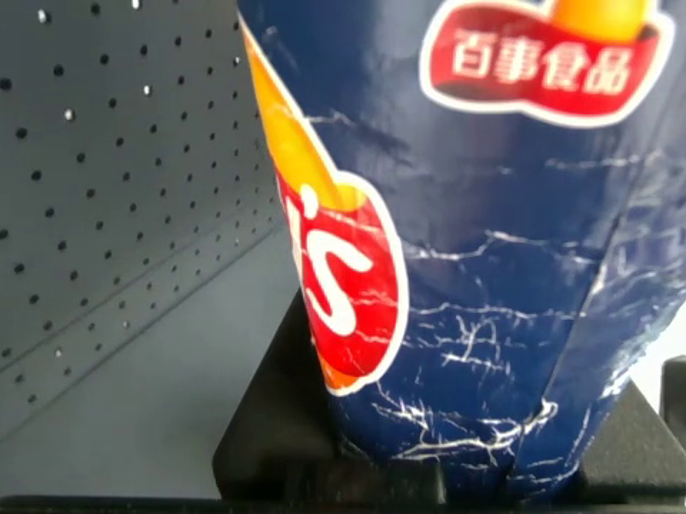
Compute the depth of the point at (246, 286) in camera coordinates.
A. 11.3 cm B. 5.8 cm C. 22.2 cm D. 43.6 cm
D. 43.6 cm
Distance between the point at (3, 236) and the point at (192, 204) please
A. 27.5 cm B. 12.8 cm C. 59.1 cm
B. 12.8 cm
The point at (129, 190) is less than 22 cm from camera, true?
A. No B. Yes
A. No
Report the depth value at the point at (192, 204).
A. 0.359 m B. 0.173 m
A. 0.359 m
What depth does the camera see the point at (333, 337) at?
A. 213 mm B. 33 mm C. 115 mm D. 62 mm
D. 62 mm
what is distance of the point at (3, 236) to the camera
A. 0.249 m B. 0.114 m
A. 0.249 m
